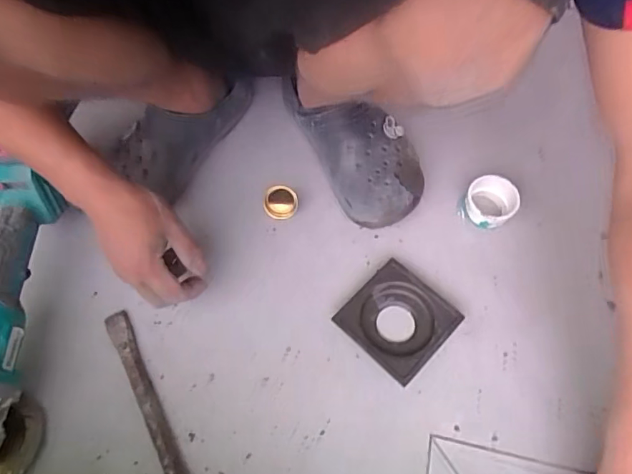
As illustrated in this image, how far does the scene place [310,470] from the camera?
449 millimetres

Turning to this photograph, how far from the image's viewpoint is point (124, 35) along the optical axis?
34.1 centimetres

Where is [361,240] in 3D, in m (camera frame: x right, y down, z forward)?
(0.054, 0.005, 0.563)

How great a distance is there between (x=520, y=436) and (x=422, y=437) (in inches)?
3.60

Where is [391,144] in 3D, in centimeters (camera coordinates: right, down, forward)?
(9.1, -11.0, 57.1)

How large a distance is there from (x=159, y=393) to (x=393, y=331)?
255 millimetres

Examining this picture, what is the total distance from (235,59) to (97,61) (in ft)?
0.56

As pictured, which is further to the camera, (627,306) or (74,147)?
(74,147)

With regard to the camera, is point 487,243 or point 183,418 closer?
point 183,418

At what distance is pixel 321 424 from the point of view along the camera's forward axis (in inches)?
18.42

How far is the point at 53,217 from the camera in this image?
1.742ft

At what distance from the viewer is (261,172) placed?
0.62 meters

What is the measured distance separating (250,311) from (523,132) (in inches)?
16.50

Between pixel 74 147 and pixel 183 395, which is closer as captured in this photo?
pixel 74 147

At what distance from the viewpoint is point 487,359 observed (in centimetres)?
49.4

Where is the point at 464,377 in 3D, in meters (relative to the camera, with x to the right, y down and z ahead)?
(0.150, 0.143, 0.487)

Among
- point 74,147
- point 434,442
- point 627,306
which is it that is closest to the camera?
point 627,306

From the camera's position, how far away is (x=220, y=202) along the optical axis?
0.59 meters

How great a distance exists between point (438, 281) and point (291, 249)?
0.566ft

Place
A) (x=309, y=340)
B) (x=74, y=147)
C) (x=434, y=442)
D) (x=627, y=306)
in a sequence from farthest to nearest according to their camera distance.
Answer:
(x=309, y=340), (x=434, y=442), (x=74, y=147), (x=627, y=306)

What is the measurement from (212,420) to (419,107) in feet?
1.63

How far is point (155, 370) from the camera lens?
0.50 meters

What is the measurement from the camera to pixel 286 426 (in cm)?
46.7
